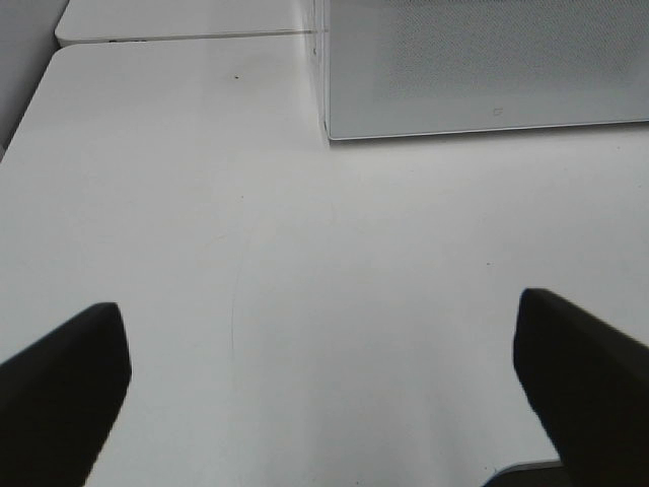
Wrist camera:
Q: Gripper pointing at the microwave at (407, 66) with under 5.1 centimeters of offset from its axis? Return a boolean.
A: False
